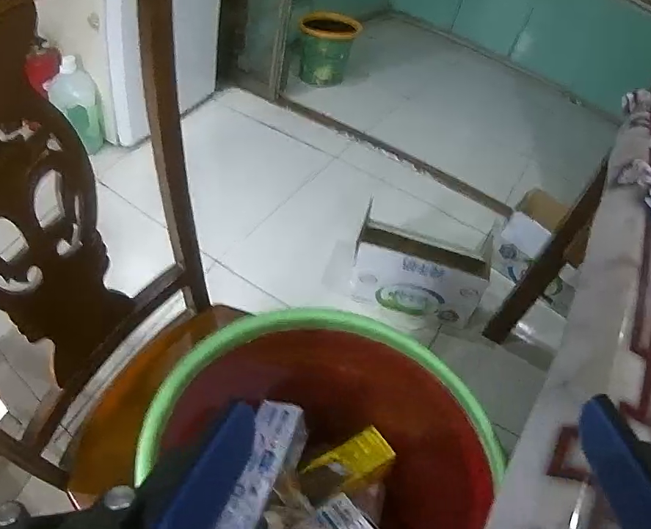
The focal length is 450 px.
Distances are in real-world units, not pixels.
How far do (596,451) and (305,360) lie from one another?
27.8 centimetres

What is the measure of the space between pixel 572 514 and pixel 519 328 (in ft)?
3.427

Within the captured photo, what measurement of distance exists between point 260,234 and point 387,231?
1.306 ft

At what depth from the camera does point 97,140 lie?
1.399m

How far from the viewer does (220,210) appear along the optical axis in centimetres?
132.1

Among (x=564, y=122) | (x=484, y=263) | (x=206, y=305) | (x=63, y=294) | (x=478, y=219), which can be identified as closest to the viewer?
(x=63, y=294)

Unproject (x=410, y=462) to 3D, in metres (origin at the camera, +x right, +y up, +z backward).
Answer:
(0.068, -0.171, -0.358)

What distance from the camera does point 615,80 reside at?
201.5cm

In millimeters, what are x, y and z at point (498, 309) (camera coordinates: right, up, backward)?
(446, -116, -1105)

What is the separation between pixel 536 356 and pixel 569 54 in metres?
1.925

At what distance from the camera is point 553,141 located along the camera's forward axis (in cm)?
186.1

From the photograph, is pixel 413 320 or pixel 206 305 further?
pixel 413 320

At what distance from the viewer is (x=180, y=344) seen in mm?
575

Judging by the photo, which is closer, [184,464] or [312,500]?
[184,464]

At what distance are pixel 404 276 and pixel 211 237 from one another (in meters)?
0.558

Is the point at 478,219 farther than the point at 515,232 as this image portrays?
Yes

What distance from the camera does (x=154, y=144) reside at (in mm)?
452

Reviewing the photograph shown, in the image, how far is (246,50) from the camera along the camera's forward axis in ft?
5.396

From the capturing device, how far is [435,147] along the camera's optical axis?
1.654 meters

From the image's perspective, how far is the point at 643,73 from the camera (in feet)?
6.190

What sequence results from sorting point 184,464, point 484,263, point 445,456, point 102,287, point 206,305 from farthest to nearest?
1. point 484,263
2. point 206,305
3. point 102,287
4. point 445,456
5. point 184,464

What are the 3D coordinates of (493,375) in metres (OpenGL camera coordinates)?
(0.422, -0.284, -1.069)

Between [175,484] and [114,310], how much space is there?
0.460 meters
